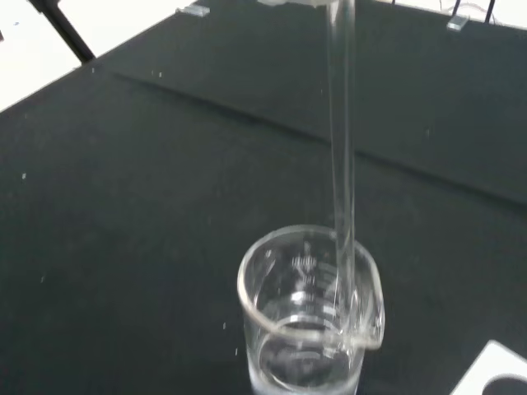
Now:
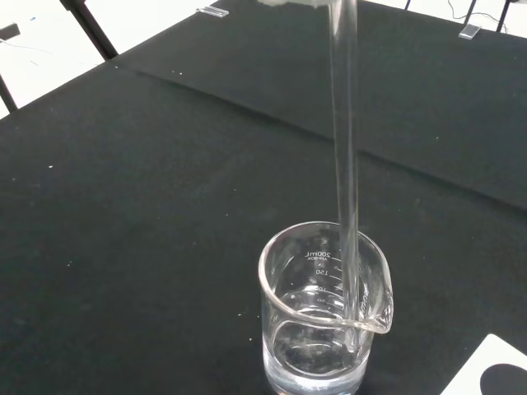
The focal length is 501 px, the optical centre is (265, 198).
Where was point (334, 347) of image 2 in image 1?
[324, 360]
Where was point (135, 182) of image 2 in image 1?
[113, 189]
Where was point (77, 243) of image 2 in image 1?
[51, 256]
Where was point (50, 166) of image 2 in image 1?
[24, 175]
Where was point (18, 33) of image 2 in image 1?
[3, 39]
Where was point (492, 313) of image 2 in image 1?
[491, 315]
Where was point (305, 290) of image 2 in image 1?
[290, 299]
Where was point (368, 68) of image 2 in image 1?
[354, 64]
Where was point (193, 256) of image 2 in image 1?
[174, 266]
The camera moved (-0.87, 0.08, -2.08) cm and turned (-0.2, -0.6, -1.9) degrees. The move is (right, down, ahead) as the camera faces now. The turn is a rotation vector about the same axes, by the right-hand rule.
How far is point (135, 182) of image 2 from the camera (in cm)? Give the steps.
In image 1: (113, 189)
Lens distortion: small
With the camera's turn undone = (113, 189) rotated by (0.2, 0.6, 1.9) degrees = (119, 182)
Parallax in x = 119 - 135 = -16 px
Pixels from centre = 119 - 265 = -146 px
Depth = (focal length * move right - pixels from centre * move ahead) / parallax = (501 * (-0.87) - (-146) * (-2.08)) / (-16) = (-435.87 - 303.68) / (-16) = -739.55 / (-16) = 46.2 cm
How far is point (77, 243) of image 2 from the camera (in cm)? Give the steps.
In image 1: (51, 256)
Lens distortion: small
With the camera's turn undone = (51, 256) rotated by (0.2, 0.6, 1.9) degrees = (55, 247)
Parallax in x = 55 - 77 = -22 px
Pixels from centre = 55 - 265 = -210 px
Depth = (focal length * move right - pixels from centre * move ahead) / parallax = (501 * (-0.87) - (-210) * (-2.08)) / (-22) = (-435.87 - 436.8) / (-22) = -872.67 / (-22) = 39.7 cm
